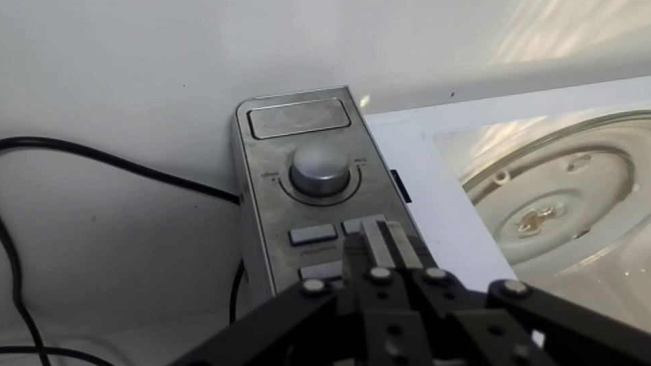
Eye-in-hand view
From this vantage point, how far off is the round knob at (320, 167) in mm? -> 243 mm
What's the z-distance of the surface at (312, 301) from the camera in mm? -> 115 mm
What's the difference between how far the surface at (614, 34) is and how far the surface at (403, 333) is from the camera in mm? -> 271 mm
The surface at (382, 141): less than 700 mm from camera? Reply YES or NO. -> YES
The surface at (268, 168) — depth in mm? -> 256 mm
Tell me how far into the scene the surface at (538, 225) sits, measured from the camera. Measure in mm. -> 456 mm
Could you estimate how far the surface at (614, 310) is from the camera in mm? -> 543 mm
